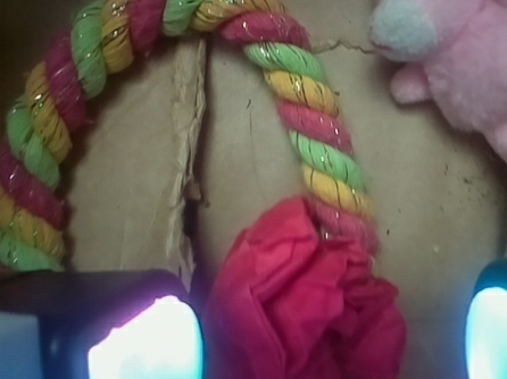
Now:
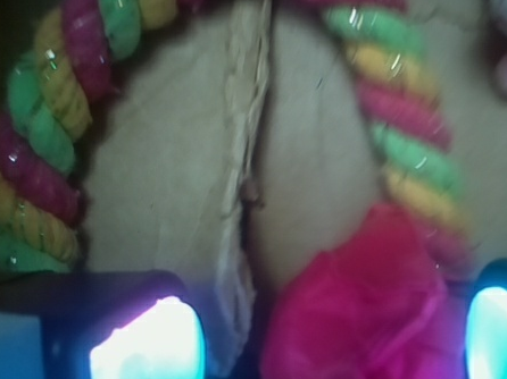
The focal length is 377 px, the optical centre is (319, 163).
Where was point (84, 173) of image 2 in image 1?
[67, 188]
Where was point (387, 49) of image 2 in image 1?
[289, 73]
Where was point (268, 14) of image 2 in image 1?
[204, 53]
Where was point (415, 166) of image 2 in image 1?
[319, 164]
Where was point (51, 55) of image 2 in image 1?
[38, 96]
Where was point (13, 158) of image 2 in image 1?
[11, 176]
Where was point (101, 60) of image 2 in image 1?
[76, 98]
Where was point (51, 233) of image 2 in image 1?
[42, 233]
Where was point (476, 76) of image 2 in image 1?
[377, 90]
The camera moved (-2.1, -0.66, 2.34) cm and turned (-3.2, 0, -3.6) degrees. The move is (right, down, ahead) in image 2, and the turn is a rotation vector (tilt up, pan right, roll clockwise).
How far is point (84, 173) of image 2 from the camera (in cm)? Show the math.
In image 1: (67, 188)
Lens distortion: too large to triangulate
Estimated depth: about 8.9 cm
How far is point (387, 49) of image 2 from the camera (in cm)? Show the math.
In image 1: (289, 73)
Lens distortion: small
With the camera's turn undone = (289, 73) rotated by (3.2, 0, 3.6) degrees = (295, 49)
Disparity in x = 295 - 387 = -92 px
Pixels from centre = 295 - 319 = -24 px
Depth = (focal length * move right - pixels from centre * move ahead) / disparity = (377 * (-2.1) - (-24) * 2.34) / (-92) = (-791.7 - (-56.16)) / (-92) = -735.54 / (-92) = 8.0 cm
